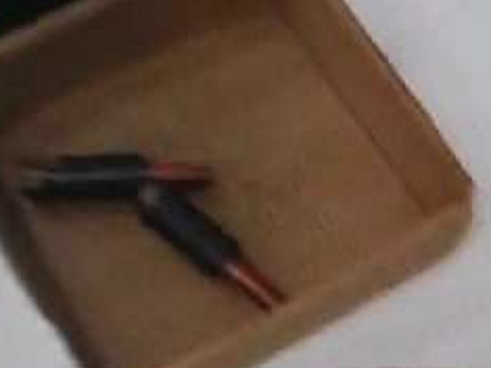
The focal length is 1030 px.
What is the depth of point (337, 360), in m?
0.411
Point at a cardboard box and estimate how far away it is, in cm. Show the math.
Pixel: (226, 57)
Edges: (12, 263), (381, 54)
Apparent size = √((381 − 12)² + (263 − 54)²) = 424 px
Physical size ≈ 17.3 cm
Distance = focal length × physical size ÷ apparent size = 1030 × 17.3 ÷ 424 = 42.0 cm
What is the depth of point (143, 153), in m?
0.442
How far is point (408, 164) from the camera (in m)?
0.444
